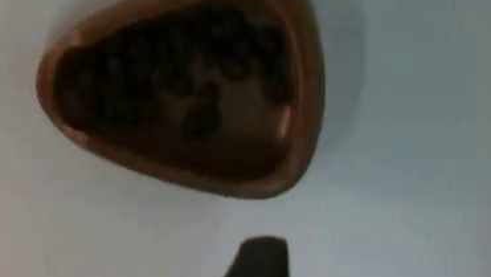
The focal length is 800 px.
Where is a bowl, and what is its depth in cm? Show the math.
Location: (191, 82)
Endpoints: (36, 82), (323, 82)
Span in pixels = 323 − 36 = 287 px
Real span ≈ 9.9 cm
Depth = focal length × real span ÷ span in pixels = 800 × 9.9 ÷ 287 = 27.6 cm
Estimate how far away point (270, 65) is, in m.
0.276
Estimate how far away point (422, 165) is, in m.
0.287
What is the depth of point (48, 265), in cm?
29.5
